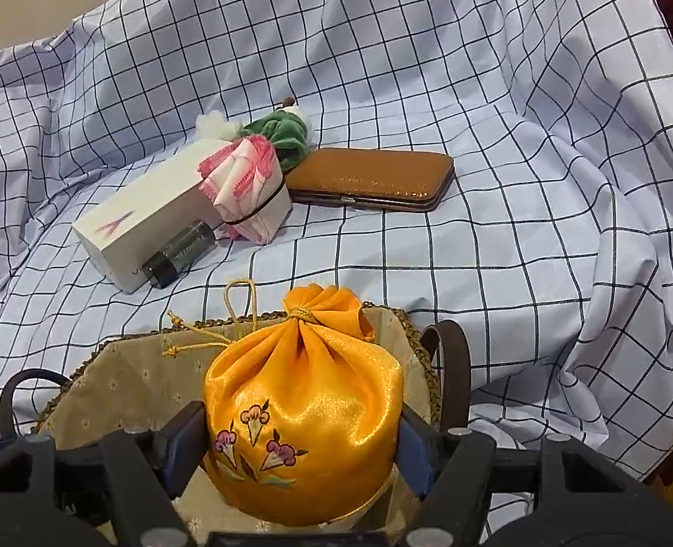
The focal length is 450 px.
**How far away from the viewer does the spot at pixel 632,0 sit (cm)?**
26

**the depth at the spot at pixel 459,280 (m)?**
0.32

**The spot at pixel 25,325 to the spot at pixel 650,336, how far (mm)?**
575

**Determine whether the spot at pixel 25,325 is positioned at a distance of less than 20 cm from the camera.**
No

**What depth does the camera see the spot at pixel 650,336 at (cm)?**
27

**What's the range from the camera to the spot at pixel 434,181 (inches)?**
15

